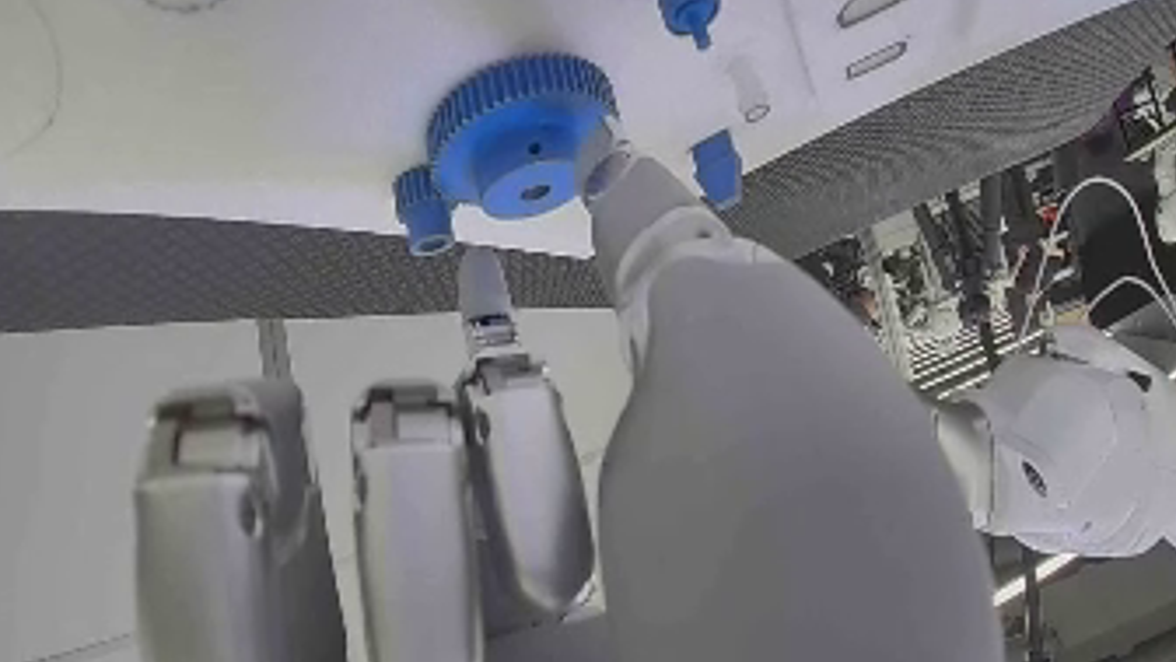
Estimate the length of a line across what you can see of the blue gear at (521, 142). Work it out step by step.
Real size ~ 4.5 cm
Endpoints: (521, 57), (521, 215)
Size in the image = 215 - 57 = 158 px
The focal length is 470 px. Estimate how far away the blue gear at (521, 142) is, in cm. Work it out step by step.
Depth = focal length * real size / size in the image = 470 * 4.5 / 158 = 13.4 cm
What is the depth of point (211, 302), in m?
0.19
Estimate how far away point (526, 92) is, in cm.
12.0
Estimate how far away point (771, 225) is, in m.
0.40
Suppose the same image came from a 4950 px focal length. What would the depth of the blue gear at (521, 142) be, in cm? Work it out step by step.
Depth = focal length * real size / size in the image = 4950 * 4.5 / 158 = 141.0 cm
